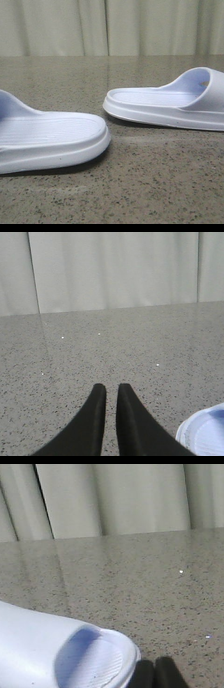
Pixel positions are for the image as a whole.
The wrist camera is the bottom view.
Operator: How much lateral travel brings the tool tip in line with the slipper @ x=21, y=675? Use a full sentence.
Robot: Compared with the fingertips, the slipper @ x=21, y=675 sits off to the side by 3.2 in to the left.
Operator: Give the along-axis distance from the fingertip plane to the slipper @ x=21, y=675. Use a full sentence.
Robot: The approach-axis offset between the TCP and the slipper @ x=21, y=675 is 3.2 in.
